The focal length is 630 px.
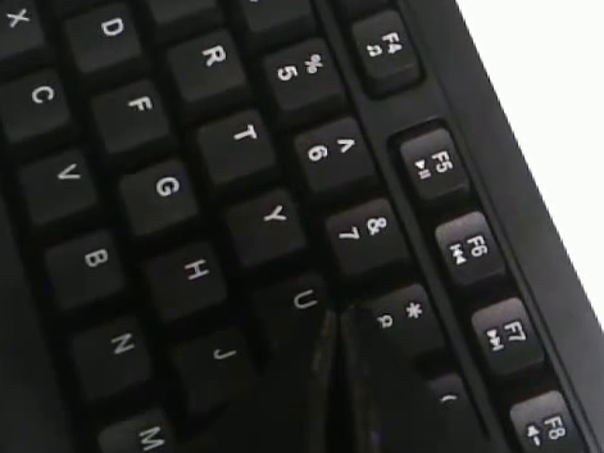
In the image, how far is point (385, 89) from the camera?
0.138m

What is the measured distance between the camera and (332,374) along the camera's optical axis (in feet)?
0.313

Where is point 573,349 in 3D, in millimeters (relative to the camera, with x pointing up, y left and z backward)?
(-25, -55, -127)

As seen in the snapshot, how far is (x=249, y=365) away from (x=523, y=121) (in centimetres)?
9.1

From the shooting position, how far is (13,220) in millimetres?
137

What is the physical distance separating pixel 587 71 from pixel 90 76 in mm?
121

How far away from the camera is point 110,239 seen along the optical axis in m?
0.135

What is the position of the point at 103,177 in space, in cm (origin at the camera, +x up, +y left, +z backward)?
(1.0, 4.2, -13.8)

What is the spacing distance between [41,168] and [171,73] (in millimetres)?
34

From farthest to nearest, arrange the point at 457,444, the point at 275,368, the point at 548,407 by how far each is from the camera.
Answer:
the point at 548,407, the point at 275,368, the point at 457,444

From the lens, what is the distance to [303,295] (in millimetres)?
130

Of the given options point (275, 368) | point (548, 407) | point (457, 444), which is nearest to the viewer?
point (457, 444)

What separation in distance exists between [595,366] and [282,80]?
0.088 m

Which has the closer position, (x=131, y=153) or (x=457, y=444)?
(x=457, y=444)

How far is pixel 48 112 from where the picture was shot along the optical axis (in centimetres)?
13.9

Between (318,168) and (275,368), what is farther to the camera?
(318,168)

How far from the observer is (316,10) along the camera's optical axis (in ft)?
0.462

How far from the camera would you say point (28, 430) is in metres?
0.131

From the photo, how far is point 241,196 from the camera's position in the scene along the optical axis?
0.445 ft

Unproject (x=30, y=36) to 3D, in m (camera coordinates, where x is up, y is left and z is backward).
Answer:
(0.042, 0.060, -0.142)

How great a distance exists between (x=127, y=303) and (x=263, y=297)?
28 millimetres

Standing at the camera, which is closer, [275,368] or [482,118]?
[275,368]
